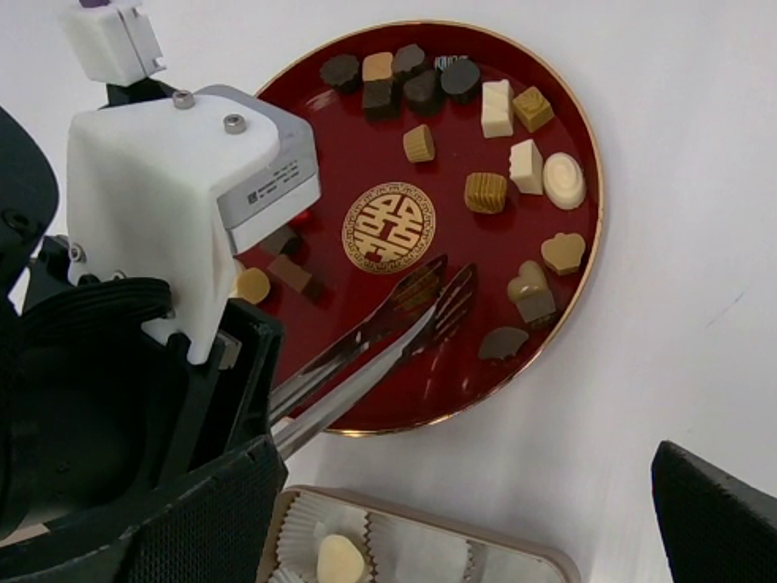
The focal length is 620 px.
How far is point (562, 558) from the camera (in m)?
0.343
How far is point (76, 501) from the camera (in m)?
0.168
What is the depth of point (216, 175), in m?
0.158
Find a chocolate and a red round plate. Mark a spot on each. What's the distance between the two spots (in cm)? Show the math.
Chocolate: at (462, 78), depth ≈ 44.0 cm
Red round plate: at (361, 154), depth ≈ 45.7 cm
Offset in the image plane ≈ 9.0 cm
Depth offset = 45.7 − 44.0 = 1.7 cm
Distance = √(offset in the image plane² + depth offset²) = √(9.0² + 1.7²) = 9.2 cm
